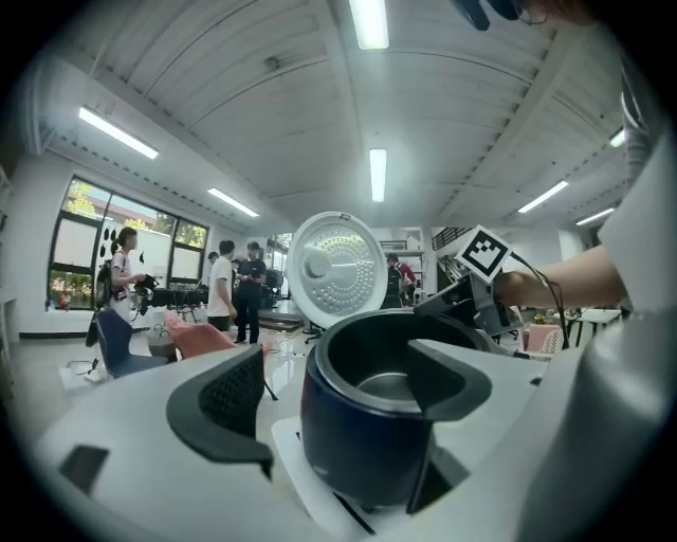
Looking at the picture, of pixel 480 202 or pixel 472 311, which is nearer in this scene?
pixel 472 311

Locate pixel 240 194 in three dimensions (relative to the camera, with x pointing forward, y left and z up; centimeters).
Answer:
(261.8, 184.9, 141.1)

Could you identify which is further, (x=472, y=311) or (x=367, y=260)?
(x=367, y=260)

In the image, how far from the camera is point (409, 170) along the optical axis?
2.169 meters

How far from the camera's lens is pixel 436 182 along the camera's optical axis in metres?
2.349

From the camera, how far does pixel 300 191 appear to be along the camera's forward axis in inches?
114.02

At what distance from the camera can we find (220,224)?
3.791m

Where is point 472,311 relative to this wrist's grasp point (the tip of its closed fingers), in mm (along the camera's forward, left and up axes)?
(111, -223, -22)

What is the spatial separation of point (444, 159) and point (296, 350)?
375.8 centimetres

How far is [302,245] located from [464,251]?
0.949 ft

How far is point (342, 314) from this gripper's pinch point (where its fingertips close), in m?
0.241

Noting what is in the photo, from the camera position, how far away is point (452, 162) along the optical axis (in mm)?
1814

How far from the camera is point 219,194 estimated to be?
215.2cm

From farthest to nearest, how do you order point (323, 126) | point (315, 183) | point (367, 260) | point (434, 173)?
1. point (315, 183)
2. point (434, 173)
3. point (323, 126)
4. point (367, 260)

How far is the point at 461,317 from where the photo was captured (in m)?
0.238

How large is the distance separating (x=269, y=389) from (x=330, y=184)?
10.070 ft

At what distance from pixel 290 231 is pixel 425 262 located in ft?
12.522

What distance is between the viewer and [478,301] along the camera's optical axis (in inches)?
7.68

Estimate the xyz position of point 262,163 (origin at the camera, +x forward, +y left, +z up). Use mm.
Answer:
(2075, 1152, 1615)

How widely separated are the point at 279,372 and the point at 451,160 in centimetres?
374.4

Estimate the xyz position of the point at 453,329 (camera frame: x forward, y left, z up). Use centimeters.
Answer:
(22.4, -19.5, -10.4)

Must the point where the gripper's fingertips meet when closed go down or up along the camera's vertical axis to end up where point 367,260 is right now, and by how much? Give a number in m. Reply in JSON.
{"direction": "up", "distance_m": 0.072}

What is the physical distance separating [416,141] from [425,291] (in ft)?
10.013

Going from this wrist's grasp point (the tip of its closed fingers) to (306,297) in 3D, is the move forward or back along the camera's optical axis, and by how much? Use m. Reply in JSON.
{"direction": "forward", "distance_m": 0.190}

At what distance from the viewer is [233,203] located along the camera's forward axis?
252.9 centimetres

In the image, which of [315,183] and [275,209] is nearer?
[315,183]

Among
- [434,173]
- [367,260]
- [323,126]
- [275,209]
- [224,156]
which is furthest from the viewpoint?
[275,209]
